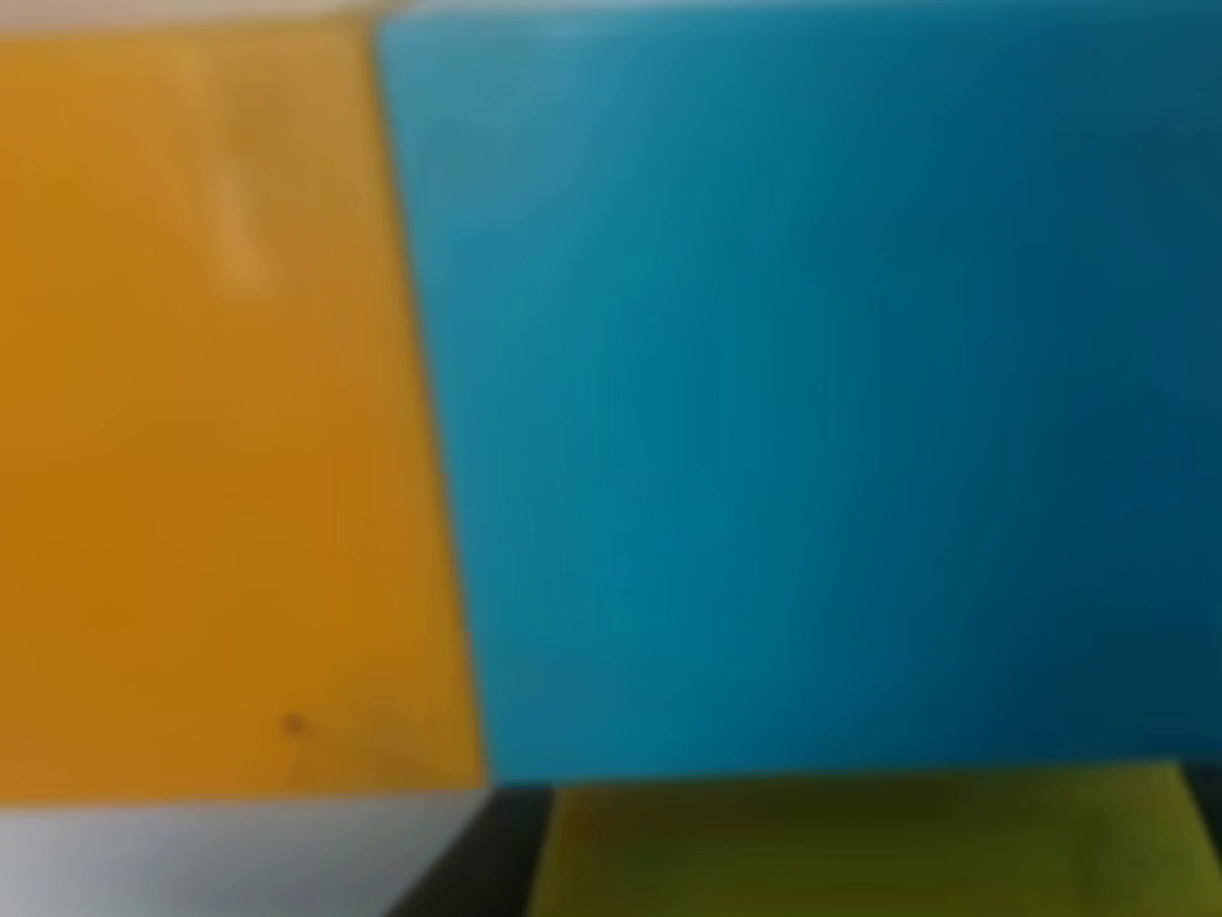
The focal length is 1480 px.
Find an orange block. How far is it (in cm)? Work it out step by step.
Pixel: (208, 398)
Opposite edges: (216, 26), (240, 797)
Size in the image = sqrt((240 - 216)**2 + (797 - 26)**2) = 771 px
Real size ~ 4.0 cm
Distance = focal length * real size / size in the image = 1480 * 4.0 / 771 = 7.7 cm
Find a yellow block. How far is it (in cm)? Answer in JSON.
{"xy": [880, 910], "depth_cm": 9.2}
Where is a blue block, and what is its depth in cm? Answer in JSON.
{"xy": [851, 351], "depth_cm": 7.0}
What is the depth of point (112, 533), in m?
0.074
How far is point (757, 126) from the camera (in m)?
0.066
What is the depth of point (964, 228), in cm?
6.8
